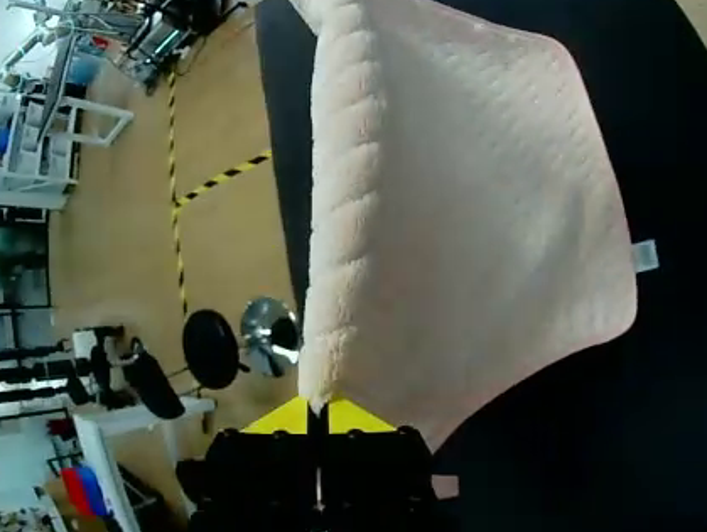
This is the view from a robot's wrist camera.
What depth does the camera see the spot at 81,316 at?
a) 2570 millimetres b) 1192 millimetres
a) 2570 millimetres

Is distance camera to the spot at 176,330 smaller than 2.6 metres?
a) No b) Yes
b) Yes

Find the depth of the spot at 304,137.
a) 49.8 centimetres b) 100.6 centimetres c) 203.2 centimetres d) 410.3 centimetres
a) 49.8 centimetres

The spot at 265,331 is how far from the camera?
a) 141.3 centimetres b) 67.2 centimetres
a) 141.3 centimetres

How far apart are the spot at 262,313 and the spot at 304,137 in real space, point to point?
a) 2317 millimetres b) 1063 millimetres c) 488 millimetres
b) 1063 millimetres

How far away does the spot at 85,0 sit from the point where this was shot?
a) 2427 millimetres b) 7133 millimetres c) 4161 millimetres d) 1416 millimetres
d) 1416 millimetres

